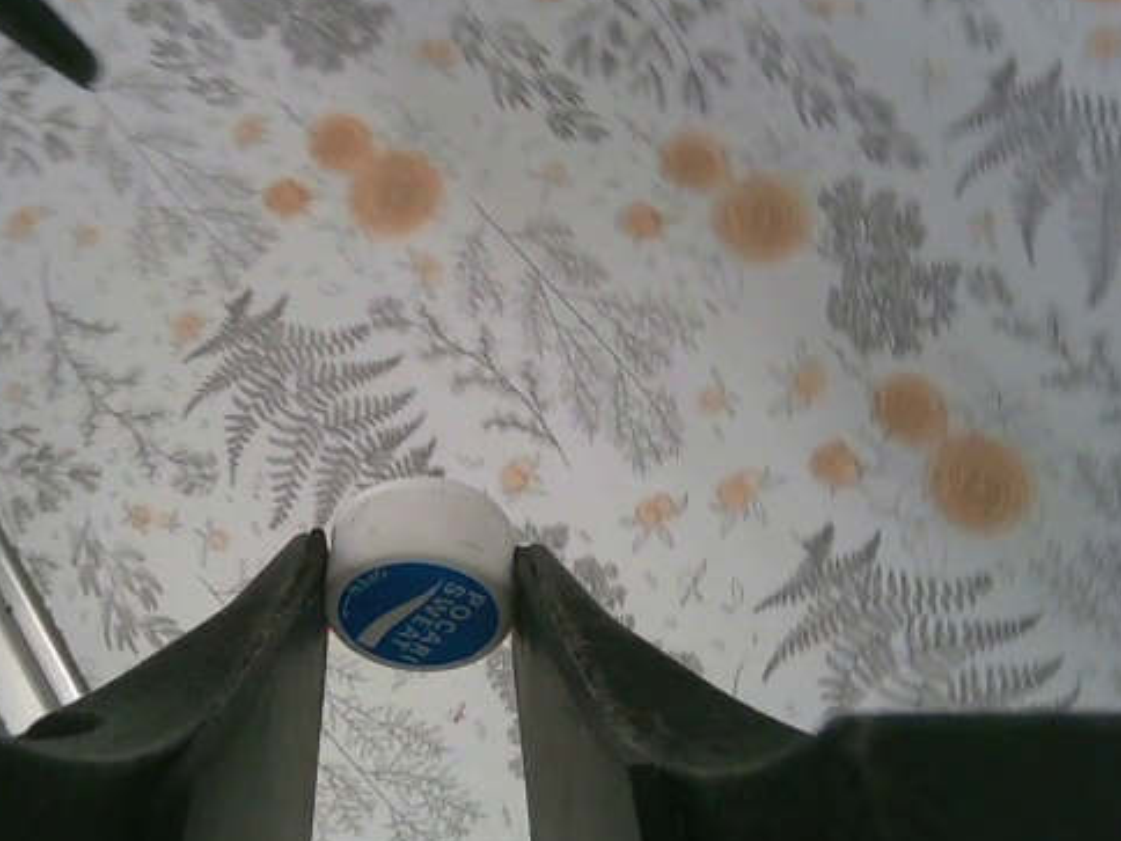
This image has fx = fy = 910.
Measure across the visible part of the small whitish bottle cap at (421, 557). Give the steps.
Actual size: about 3.2 cm
Endpoints: (415, 670), (426, 478)
Apparent size = sqrt((426 - 415)^2 + (670 - 478)^2) = 192 px
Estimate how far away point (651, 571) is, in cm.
39.2
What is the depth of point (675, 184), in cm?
42.5
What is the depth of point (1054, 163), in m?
0.40
